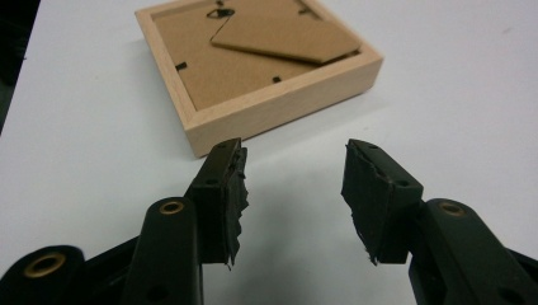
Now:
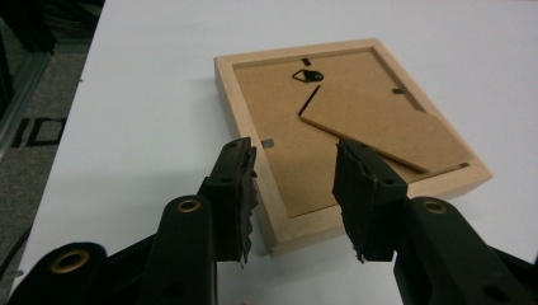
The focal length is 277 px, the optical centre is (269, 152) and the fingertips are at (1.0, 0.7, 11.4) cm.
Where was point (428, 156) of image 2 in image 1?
[320, 49]
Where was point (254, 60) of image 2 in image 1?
[170, 8]
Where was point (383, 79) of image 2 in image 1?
[290, 5]
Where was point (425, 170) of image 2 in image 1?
[318, 61]
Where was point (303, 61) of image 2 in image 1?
[217, 3]
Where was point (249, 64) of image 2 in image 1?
[166, 12]
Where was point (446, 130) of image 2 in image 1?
[338, 29]
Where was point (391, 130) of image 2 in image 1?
[289, 37]
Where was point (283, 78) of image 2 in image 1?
[198, 18]
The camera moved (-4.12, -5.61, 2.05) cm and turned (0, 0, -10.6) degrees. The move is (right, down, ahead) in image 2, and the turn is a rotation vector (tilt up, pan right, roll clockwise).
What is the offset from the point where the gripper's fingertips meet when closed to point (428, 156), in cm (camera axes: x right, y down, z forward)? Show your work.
In image 1: (320, 49)
Lens distortion: small
Corrected for the turn = (320, 49) rotated by (0, 0, 10.6) degrees = (338, 60)
Parallax in y = 60 − 156 = -96 px
Pixels from centre = 60 − 152 = -92 px
Depth = (focal length × move down − pixels from centre × move ahead) / parallax = (277 × (-5.61) − (-92) × 2.05) / (-96) = (-1553.97 − (-188.6)) / (-96) = -1365.37 / (-96) = 14.2 cm
Right of the camera = (x − centre x) × depth / focal length = (428 − 269) × 14.2 / 277 = 8.2 cm
Down from the camera = (y − centre y) × depth / focal length = (156 − 152) × 14.2 / 277 = 0.2 cm
Offset = (right, down, depth) − fingertips = (8.2, 0.2, 14.2) − (1.0, 0.7, 11.4) = (7.2, -0.5, 2.8) cm
If I closed now, would that point be between the fingertips? no
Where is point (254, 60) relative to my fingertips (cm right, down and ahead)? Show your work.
In image 1: (170, 8)
Lens distortion: small
Corrected for the turn = (170, 8) rotated by (0, 0, 10.6) degrees = (198, -8)
Parallax in y = -8 − 60 = -68 px
Pixels from centre = -8 − 152 = -160 px
Depth = (focal length × move down − pixels from centre × move ahead) / parallax = (277 × (-5.61) − (-160) × 2.05) / (-68) = (-1553.97 − (-328)) / (-68) = -1225.97 / (-68) = 18.0 cm
Right of the camera = (x − centre x) × depth / focal length = (254 − 269) × 18.0 / 277 = -1.0 cm
Down from the camera = (y − centre y) × depth / focal length = (60 − 152) × 18.0 / 277 = -6.0 cm
Offset = (right, down, depth) − fingertips = (-1.0, -6.0, 18.0) − (1.0, 0.7, 11.4) = (-2.0, -6.7, 6.6) cm
If I closed now, would that point be between the fingertips? no
